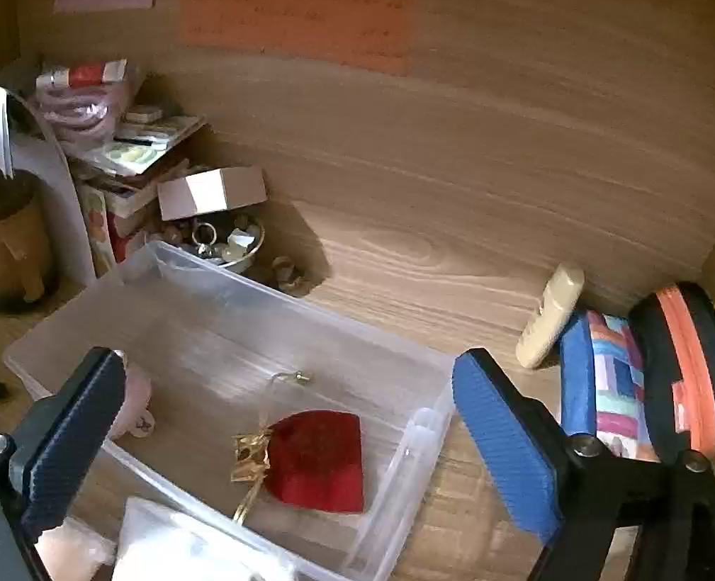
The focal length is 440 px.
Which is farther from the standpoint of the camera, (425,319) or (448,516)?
(425,319)

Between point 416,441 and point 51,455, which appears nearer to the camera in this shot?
point 51,455

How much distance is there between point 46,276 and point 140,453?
19.8 centimetres

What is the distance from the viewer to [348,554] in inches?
9.49

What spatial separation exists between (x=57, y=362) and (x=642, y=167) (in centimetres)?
47.4

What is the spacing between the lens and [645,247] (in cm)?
33.1

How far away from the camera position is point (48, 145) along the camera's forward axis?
27.2 cm

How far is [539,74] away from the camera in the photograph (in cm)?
28.0

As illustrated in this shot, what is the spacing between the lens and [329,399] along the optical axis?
33.1 cm

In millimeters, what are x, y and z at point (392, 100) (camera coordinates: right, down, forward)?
(32, -149, 324)

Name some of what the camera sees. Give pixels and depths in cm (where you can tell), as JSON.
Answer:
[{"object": "clear rectangular plastic bin", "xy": [223, 303]}, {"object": "wood-grain tabletop", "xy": [436, 263], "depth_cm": 40.2}, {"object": "gold bow", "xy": [250, 458], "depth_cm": 25.6}, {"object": "black-and-orange zip case", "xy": [683, 368]}, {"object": "brown cylindrical wooden container", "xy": [2, 241], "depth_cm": 26.9}, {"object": "cream tube", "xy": [548, 314], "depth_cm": 34.6}]

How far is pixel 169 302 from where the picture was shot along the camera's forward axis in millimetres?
374

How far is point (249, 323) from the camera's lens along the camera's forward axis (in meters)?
0.34

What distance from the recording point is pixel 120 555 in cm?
18.0

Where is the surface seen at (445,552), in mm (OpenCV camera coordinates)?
(64, 174, 250)

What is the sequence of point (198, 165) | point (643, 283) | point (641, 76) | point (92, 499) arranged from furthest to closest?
point (198, 165) → point (643, 283) → point (641, 76) → point (92, 499)

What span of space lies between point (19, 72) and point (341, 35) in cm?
36.0

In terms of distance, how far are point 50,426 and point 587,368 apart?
0.34 m
